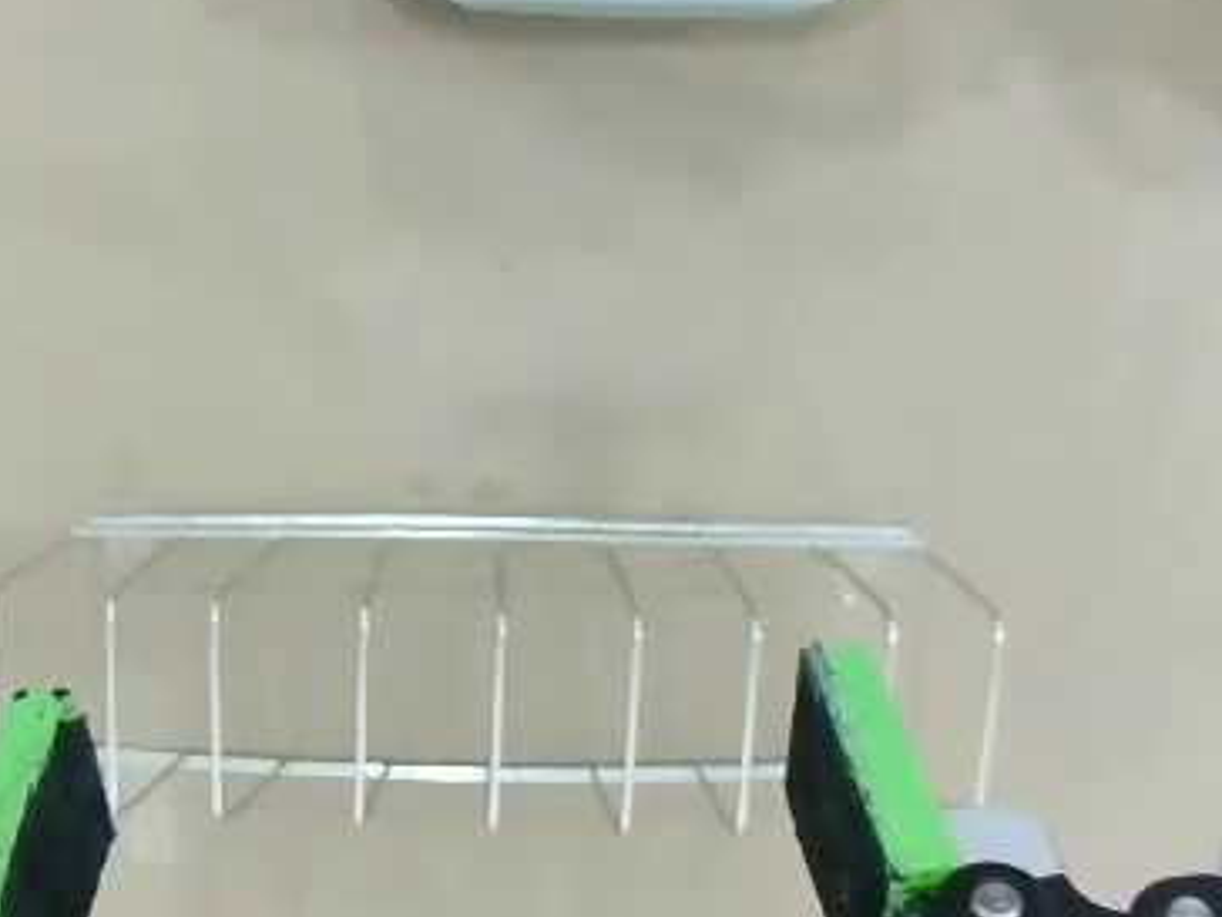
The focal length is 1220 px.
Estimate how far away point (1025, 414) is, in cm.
42.3
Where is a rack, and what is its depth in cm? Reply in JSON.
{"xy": [575, 643], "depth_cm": 42.9}
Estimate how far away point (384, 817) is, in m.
0.433
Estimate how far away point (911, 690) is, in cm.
42.6
